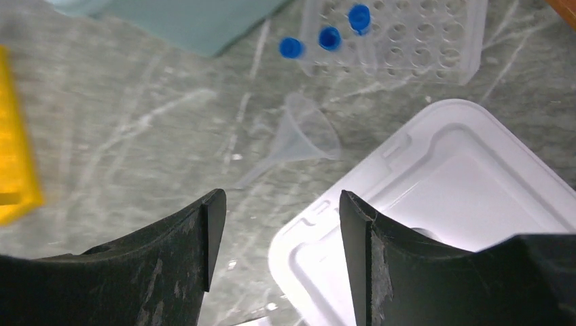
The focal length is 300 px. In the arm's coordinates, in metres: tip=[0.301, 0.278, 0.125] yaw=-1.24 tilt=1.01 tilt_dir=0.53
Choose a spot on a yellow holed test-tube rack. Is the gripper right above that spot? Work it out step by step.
Yellow holed test-tube rack: at (20, 193)
Going straight down, the gripper lands at: (323, 196)
Error right in the image ≈ -0.368 m
Error up in the image ≈ 0.002 m
Image right, in the arm's axes = (cos(yaw), sin(yaw)) = (cos(-1.24), sin(-1.24)) = (0.325, -0.946)
Image up, in the arm's axes = (-sin(yaw), cos(yaw)) = (0.946, 0.325)
Move = error right * image right + error up * image up = -0.368 * (0.325, -0.946) + 0.002 * (0.946, 0.325) = (-0.118, 0.349) m
Goal = tip + move = (0.301, 0.278) + (-0.118, 0.349) = (0.183, 0.627) m
Length of the move = sqrt((-0.118)^2 + 0.349^2) = 0.368 m
Lined up (within 0.02 m)? 0.368 >= 0.02, so no
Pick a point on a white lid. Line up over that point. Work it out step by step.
White lid: at (452, 178)
Going straight down, the gripper lands at: (323, 196)
Error right in the image ≈ 0.099 m
Error up in the image ≈ 0.014 m
Image right, in the arm's axes = (cos(yaw), sin(yaw)) = (cos(-1.24), sin(-1.24)) = (0.325, -0.946)
Image up, in the arm's axes = (-sin(yaw), cos(yaw)) = (0.946, 0.325)
Move = error right * image right + error up * image up = 0.099 * (0.325, -0.946) + 0.014 * (0.946, 0.325) = (0.045, -0.089) m
Goal = tip + move = (0.301, 0.278) + (0.045, -0.089) = (0.346, 0.189) m
Length of the move = sqrt(0.045^2 + (-0.089)^2) = 0.100 m
Lined up to begin with (within 0.02 m)? 0.100 >= 0.02, so no
